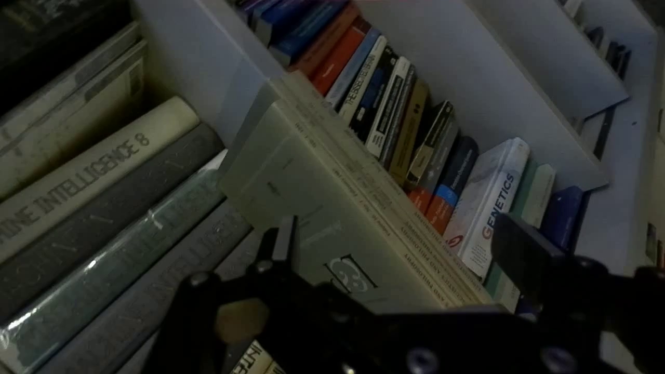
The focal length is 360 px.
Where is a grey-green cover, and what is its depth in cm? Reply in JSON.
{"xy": [58, 315], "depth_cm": 28.2}
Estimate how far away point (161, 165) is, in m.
0.363
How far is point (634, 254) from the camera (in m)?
0.439
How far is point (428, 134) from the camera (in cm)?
57.7
